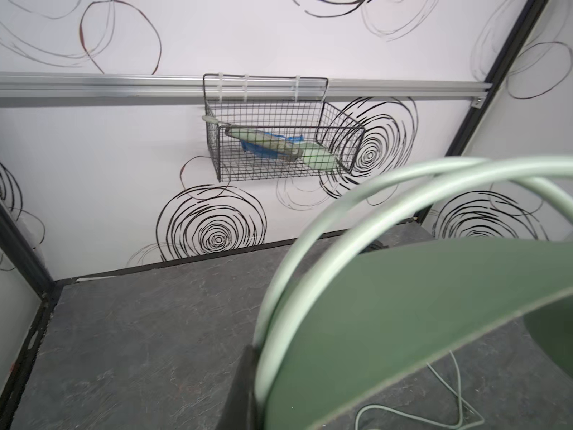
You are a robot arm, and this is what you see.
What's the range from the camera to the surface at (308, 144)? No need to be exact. Roughly 17 in.
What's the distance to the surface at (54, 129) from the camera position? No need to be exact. Around 16 in.
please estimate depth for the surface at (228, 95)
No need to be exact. Depth: 18 in.
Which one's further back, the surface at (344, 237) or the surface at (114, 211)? My answer is the surface at (114, 211).
